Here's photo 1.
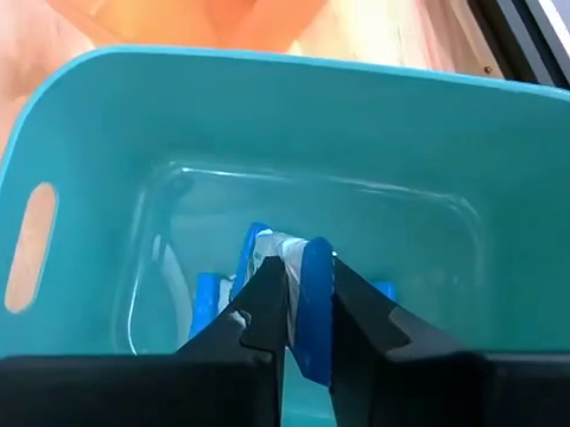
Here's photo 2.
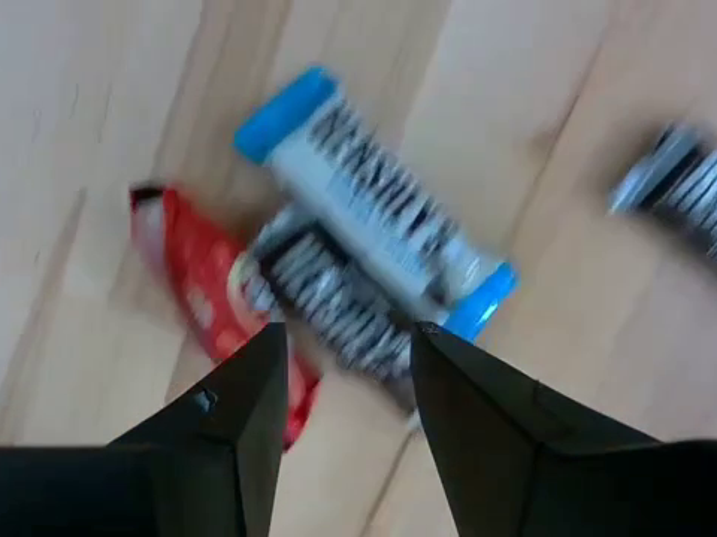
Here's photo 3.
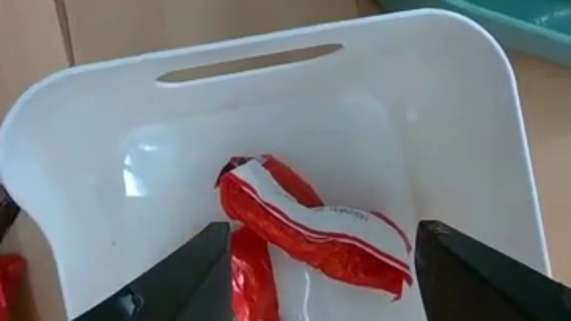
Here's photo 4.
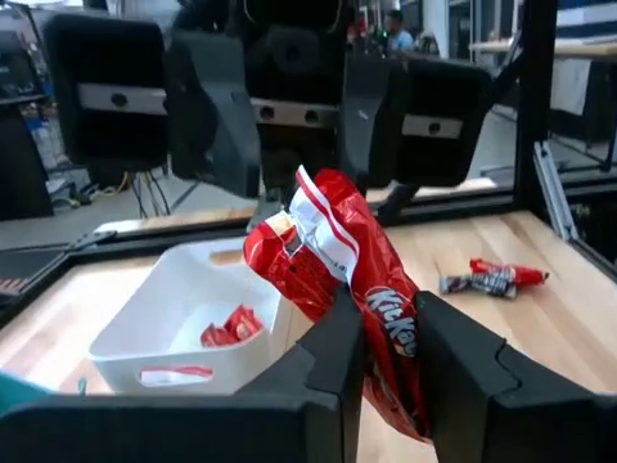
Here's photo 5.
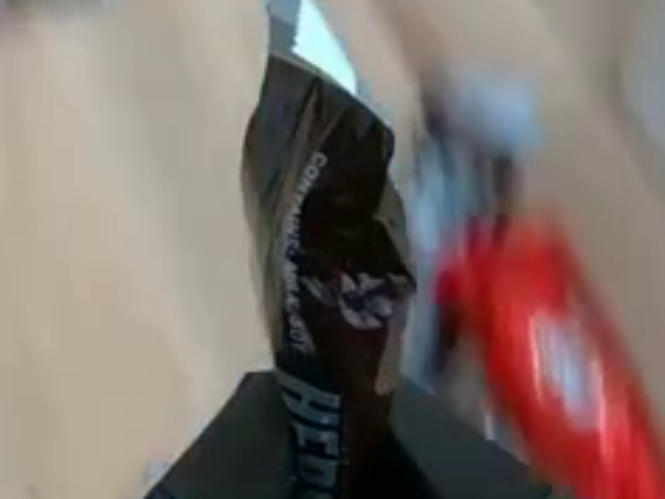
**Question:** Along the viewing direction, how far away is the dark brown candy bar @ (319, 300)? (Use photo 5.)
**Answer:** 8.5 centimetres, roughly.

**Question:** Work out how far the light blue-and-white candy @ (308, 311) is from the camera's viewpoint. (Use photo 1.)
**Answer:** The depth is 8.9 centimetres.

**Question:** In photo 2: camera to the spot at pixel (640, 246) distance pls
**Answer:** It's roughly 15.7 centimetres from the lens.

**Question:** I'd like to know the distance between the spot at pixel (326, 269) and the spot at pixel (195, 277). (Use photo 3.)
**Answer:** I'd say 11.9 centimetres.

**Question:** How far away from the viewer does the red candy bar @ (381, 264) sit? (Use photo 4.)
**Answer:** Roughly 10.1 centimetres from the viewpoint.

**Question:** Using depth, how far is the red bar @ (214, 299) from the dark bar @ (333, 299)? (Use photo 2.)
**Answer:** It's about 3.3 centimetres.

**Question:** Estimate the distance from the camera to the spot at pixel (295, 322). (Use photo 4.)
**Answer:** Depth: 45.3 centimetres.

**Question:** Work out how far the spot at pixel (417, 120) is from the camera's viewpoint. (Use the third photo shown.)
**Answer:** Looks like 20.0 centimetres.

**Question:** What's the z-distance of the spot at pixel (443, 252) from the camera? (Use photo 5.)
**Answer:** Roughly 22.3 centimetres from the viewpoint.

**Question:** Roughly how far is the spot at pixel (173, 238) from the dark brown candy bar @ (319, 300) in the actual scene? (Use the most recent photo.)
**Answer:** Roughly 15.1 centimetres in a straight line.

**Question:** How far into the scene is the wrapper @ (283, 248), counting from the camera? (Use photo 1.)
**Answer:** 10.5 centimetres or so.

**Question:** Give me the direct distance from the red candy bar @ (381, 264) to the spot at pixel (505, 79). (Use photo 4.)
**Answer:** I get 56.0 centimetres.

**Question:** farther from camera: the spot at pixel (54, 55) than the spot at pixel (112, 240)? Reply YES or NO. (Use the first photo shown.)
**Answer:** YES.

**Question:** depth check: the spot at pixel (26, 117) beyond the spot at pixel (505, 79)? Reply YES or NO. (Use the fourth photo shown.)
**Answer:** YES.

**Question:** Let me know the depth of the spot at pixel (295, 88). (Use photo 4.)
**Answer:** It's about 18.6 centimetres away.

